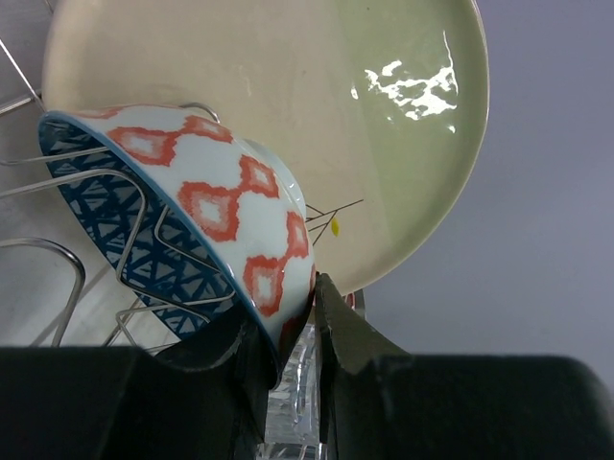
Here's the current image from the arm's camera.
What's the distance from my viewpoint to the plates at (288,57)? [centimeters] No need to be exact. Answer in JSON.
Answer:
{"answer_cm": 16}
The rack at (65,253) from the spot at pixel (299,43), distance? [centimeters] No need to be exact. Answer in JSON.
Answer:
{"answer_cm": 15}
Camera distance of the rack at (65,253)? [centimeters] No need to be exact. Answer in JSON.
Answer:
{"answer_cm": 18}
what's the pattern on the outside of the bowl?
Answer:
It has reddish-orange diamond-like outlines on a white background.
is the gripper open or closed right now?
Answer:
It's mostly closed, with only a narrow gap between the fingers.
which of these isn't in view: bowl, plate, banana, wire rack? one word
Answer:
Banana
